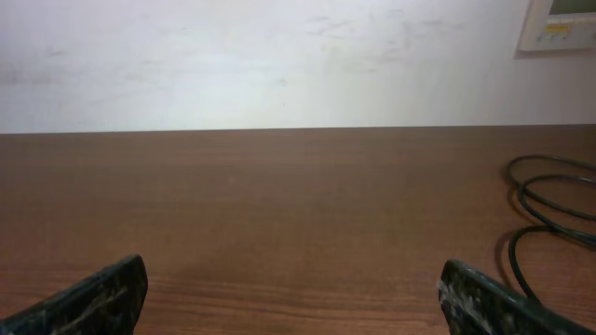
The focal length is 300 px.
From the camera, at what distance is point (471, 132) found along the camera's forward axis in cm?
57.2

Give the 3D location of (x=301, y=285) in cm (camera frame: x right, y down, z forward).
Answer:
(0.5, 11.6, 29.4)

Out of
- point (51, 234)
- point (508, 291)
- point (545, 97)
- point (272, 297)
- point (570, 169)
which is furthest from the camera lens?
point (545, 97)

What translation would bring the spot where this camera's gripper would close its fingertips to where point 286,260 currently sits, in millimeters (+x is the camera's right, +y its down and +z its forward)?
(-10, 66, 229)

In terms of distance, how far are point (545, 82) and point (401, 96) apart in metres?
0.252

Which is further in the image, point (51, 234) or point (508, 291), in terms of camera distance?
point (51, 234)

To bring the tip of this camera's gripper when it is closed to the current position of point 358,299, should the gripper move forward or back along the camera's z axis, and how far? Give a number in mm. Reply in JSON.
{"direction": "forward", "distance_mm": 182}

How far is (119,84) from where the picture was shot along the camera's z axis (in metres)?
0.618

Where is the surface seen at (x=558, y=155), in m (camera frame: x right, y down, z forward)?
(0.421, -0.016, 0.480)

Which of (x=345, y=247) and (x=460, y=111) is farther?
(x=460, y=111)

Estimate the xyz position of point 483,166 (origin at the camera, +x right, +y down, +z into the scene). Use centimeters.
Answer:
(29.2, 0.0, 46.6)

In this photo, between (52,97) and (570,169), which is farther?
(52,97)

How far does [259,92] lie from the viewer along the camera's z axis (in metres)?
0.602

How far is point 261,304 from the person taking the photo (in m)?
0.278

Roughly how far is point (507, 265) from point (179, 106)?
1.988 feet

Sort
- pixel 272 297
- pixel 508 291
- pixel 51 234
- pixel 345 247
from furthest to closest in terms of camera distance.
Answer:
pixel 51 234 → pixel 345 247 → pixel 272 297 → pixel 508 291

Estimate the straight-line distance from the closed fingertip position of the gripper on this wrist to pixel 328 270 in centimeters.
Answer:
22.7

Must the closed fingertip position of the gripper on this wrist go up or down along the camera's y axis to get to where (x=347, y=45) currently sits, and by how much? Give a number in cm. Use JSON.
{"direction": "up", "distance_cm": 25.3}

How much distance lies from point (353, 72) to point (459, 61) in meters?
0.189

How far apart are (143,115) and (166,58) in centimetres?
14.3

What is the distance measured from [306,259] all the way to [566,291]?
0.239m

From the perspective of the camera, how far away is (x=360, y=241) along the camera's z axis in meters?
0.341

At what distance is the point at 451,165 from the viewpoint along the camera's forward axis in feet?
1.547

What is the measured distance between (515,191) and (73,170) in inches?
27.49

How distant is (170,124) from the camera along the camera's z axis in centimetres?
65.4

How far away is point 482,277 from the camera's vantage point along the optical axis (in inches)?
3.03

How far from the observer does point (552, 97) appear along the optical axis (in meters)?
0.555
